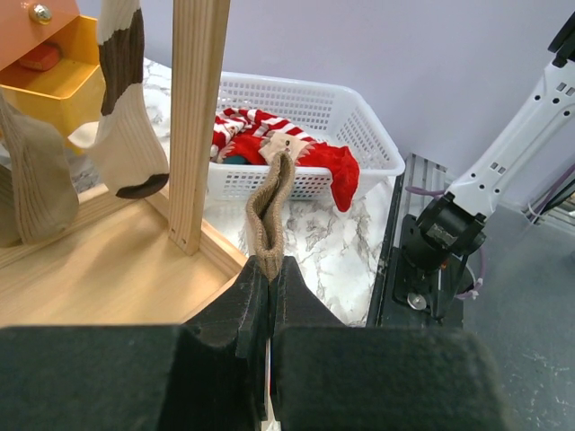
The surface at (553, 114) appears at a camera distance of 39.1 centimeters.
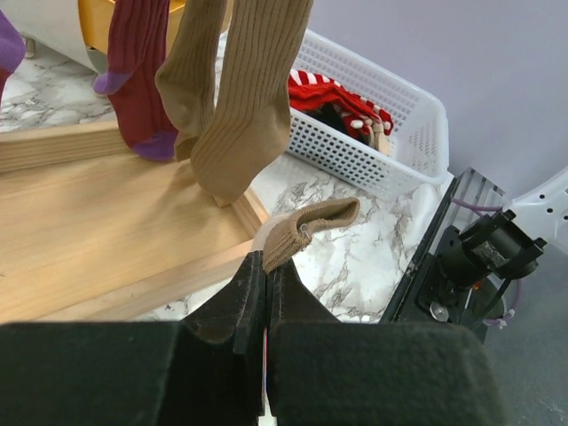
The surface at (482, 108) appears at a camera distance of 67.5 centimeters.
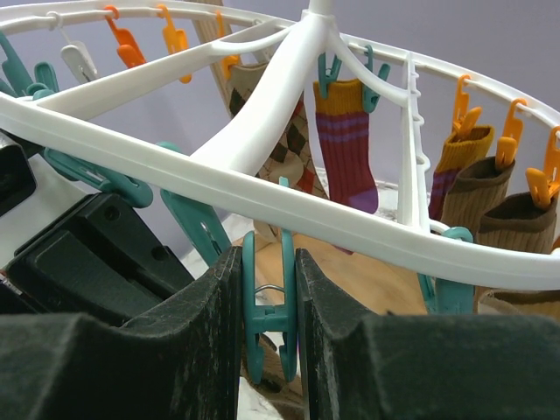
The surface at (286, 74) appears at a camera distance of 19.0 centimeters.
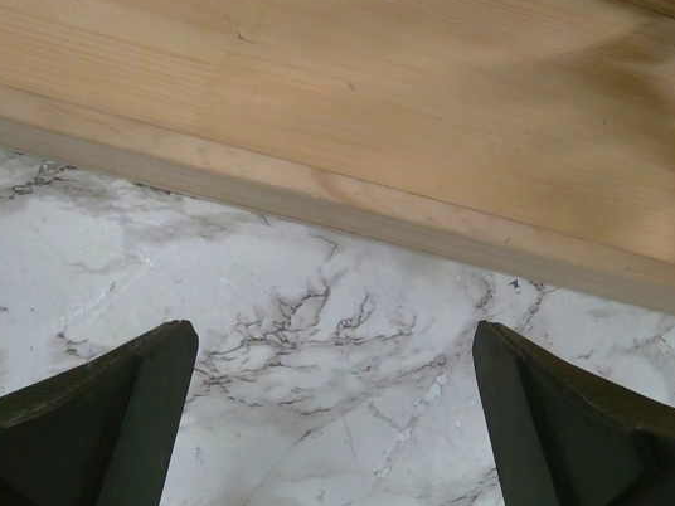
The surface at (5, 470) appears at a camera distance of 7.0 centimeters.
